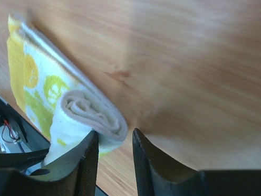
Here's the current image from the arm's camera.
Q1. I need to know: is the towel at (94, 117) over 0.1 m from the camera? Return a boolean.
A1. True

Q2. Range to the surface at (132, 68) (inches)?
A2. 4.8 in.

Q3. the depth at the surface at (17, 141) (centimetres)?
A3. Roughly 47.6 cm from the viewpoint.

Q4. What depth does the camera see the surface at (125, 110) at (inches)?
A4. 5.8 in, roughly.

